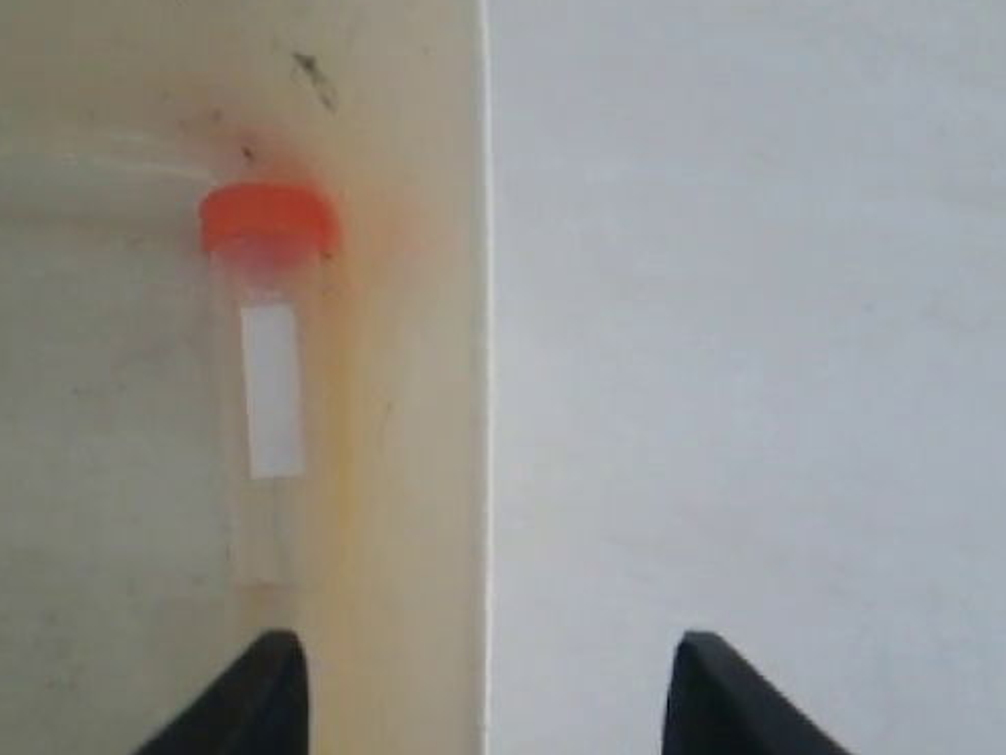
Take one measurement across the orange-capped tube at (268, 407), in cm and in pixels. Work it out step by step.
Actual size ~ 11.3 cm
Opposite edges: (268, 184), (268, 586)
Size in pixels = 586 - 184 = 402 px
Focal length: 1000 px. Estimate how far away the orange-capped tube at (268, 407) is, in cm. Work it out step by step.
Distance from the camera = focal length * actual size / size in pixels = 1000 * 11.3 / 402 = 28.1 cm
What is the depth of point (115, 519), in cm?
27.6
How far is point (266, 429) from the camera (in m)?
0.287
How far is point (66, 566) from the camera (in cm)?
27.2
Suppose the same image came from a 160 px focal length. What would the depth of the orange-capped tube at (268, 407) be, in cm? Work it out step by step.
Distance from the camera = focal length * actual size / size in pixels = 160 * 11.3 / 402 = 4.5 cm
